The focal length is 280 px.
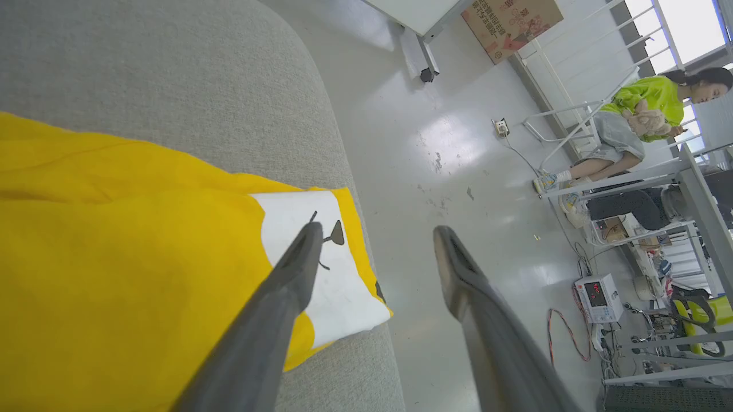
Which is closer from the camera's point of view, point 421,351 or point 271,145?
point 271,145

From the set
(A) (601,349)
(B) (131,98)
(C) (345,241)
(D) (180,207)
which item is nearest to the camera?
(D) (180,207)

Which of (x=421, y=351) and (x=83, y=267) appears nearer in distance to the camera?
(x=83, y=267)

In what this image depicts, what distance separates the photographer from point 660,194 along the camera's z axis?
1.491 metres

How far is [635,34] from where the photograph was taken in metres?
2.093

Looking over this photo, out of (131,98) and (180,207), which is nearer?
(180,207)

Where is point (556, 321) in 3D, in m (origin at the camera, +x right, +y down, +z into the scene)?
(0.943, 0.576, 1.389)

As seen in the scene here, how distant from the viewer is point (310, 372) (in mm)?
185

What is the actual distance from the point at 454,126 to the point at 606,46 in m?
1.986

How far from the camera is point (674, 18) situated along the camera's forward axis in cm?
195.7

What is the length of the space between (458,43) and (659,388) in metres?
2.084

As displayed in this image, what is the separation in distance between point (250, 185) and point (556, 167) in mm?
2575

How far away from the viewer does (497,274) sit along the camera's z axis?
45.29 inches

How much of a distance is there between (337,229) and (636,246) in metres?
3.522

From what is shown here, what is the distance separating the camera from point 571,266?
5.788 ft

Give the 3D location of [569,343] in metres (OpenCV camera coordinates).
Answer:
(1.035, 0.702, 1.417)

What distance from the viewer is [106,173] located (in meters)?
0.122

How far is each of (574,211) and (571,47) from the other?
1.405 metres

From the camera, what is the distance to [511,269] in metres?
1.245

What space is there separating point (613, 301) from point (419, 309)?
1590 millimetres

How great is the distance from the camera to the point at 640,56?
217.7cm

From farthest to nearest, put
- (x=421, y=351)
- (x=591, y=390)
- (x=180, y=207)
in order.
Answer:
1. (x=591, y=390)
2. (x=421, y=351)
3. (x=180, y=207)

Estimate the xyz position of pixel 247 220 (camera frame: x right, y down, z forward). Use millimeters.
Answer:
(-65, 8, 156)
